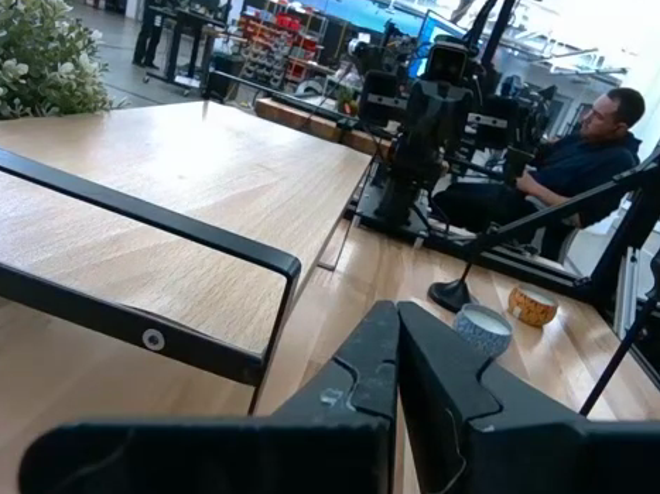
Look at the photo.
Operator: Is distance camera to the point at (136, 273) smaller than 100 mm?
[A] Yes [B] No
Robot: [B]
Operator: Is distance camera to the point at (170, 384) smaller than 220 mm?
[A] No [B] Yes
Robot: [A]
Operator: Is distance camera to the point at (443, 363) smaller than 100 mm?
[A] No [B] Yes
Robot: [B]
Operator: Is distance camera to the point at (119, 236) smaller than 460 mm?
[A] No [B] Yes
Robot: [B]
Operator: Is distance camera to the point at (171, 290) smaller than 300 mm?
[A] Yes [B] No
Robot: [A]
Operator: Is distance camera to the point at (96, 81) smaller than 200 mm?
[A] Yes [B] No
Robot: [B]
